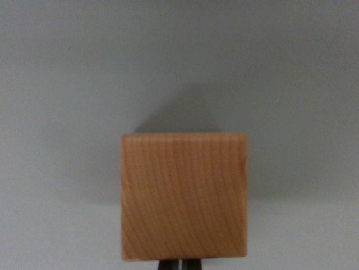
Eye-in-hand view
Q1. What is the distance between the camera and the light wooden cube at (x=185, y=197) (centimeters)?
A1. Approx. 11.9 cm

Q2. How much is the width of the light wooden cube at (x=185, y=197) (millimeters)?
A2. Approx. 44 mm

